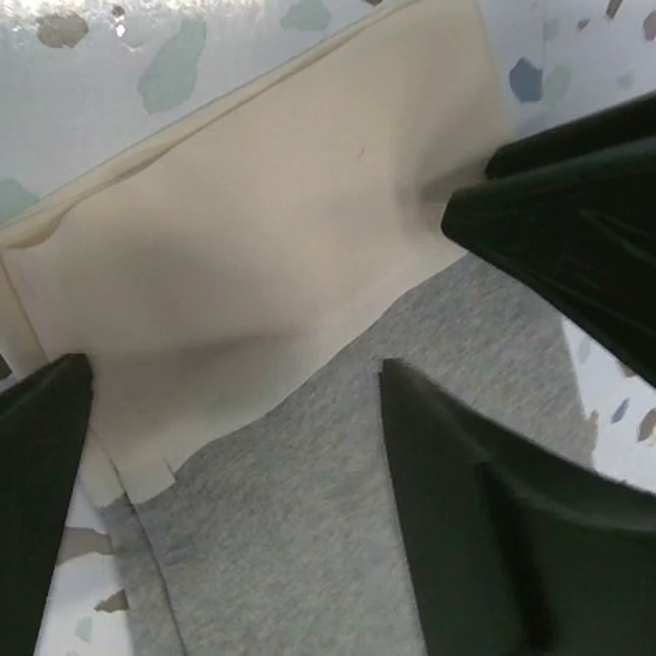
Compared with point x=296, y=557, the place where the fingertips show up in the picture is higher.
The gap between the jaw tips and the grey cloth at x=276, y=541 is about 3 in.
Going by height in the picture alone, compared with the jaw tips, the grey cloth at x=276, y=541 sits lower.
